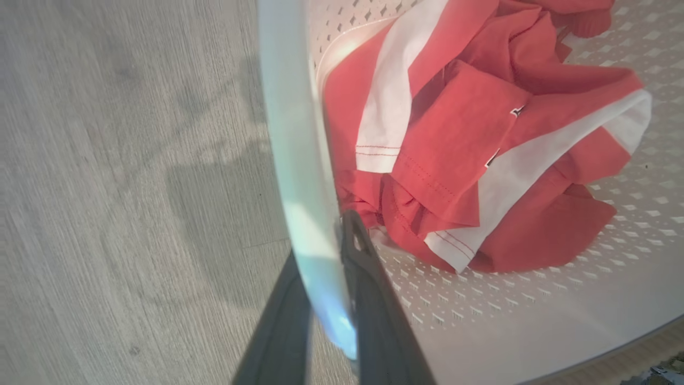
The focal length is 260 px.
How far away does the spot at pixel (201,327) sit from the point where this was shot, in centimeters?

24.7

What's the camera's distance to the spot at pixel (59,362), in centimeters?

23.4

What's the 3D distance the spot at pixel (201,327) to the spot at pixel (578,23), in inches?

16.1

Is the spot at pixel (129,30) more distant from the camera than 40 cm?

no

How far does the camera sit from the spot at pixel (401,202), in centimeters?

18.6

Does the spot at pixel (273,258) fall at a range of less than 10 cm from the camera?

no

